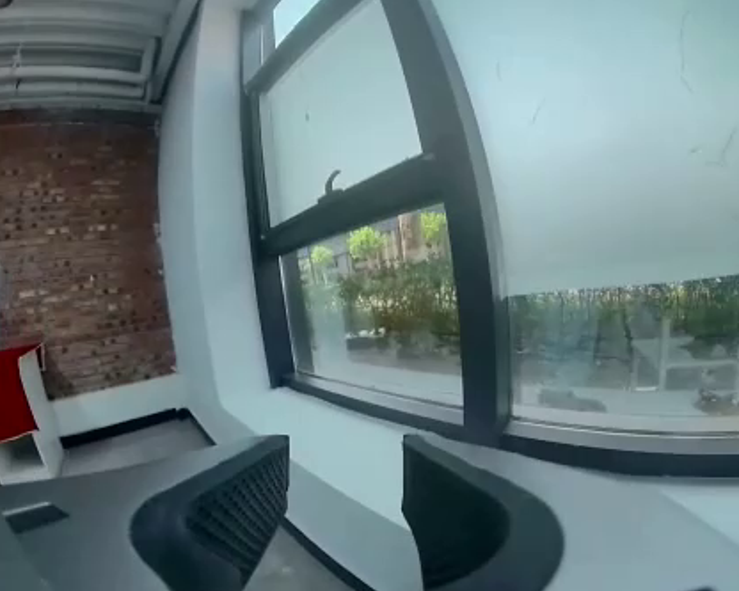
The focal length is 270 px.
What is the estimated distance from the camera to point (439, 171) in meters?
0.57

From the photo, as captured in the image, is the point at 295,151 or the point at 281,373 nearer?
the point at 295,151

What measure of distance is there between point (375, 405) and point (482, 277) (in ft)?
1.71

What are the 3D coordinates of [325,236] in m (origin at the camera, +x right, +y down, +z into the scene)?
(-0.155, -0.213, 0.947)

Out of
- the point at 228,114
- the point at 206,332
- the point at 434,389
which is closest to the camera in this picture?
the point at 434,389

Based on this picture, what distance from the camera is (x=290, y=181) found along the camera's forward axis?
101.3cm

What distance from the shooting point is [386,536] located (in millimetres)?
409

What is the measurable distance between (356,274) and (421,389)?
17.32 inches

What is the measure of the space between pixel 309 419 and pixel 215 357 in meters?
0.49

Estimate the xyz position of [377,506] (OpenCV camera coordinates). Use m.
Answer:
(0.023, 0.410, 0.438)

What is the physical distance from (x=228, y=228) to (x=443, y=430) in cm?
112.4

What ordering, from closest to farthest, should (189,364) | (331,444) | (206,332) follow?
(331,444) < (206,332) < (189,364)

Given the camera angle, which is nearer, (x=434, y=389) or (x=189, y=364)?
(x=434, y=389)

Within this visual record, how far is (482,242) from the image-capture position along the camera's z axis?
52.3 centimetres

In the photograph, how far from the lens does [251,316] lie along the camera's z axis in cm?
112.4

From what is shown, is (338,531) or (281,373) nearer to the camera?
(338,531)

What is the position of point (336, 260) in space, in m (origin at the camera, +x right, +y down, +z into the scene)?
(-0.121, -0.133, 0.985)

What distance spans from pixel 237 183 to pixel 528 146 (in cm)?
114.6

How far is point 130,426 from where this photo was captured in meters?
1.35

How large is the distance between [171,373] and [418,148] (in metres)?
2.17

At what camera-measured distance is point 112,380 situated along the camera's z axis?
1340 millimetres

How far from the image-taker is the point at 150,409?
1474 mm

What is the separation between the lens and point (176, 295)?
138.0cm
